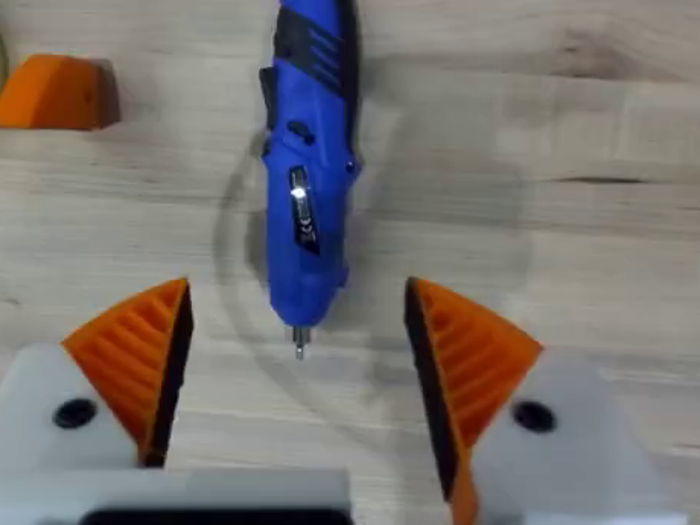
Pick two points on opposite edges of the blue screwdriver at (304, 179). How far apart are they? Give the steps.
Physical size ≈ 4.9 cm
Edges: (268, 179), (353, 179)
Size in pixels = 353 − 268 = 85 px
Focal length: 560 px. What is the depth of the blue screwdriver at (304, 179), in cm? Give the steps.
Depth = focal length × physical size / size in pixels = 560 × 4.9 / 85 = 32.3 cm
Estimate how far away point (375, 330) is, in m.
0.368
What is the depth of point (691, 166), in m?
0.332
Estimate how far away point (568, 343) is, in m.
0.361
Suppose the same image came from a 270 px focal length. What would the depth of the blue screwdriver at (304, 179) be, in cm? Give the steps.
Depth = focal length × physical size / size in pixels = 270 × 4.9 / 85 = 15.6 cm
